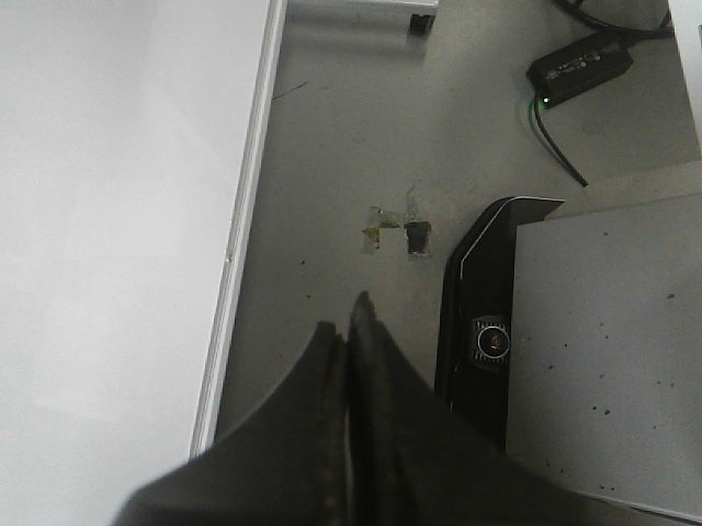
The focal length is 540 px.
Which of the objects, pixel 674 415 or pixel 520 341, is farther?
pixel 520 341

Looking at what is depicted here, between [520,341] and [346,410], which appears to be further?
[520,341]

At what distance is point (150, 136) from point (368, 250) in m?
0.73

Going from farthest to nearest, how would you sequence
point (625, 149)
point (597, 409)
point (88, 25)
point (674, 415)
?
point (625, 149)
point (597, 409)
point (674, 415)
point (88, 25)

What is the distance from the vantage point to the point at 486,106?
43.54 inches

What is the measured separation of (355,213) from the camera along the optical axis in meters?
1.06

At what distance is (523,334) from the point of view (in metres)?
0.78

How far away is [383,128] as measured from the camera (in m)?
1.10

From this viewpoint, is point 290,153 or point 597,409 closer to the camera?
point 597,409

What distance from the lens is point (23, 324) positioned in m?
0.28

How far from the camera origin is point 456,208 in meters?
1.06

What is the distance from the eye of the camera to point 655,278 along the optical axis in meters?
0.54

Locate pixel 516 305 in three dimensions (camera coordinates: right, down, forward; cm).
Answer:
(24.8, 10.1, 81.6)

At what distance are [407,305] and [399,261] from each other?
8.6 cm

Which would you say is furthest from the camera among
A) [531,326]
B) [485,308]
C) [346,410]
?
[485,308]

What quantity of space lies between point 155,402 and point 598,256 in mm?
517

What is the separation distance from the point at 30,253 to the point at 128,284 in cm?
5.8

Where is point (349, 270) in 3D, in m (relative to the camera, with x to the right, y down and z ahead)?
(-0.005, 0.061, 1.041)

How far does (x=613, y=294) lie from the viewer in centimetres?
59.9

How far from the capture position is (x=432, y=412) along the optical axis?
0.260 feet

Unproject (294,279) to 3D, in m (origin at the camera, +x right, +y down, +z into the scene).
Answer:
(-0.111, 0.079, 1.033)

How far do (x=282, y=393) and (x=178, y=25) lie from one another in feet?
1.09

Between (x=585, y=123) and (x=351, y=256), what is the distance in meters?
0.54
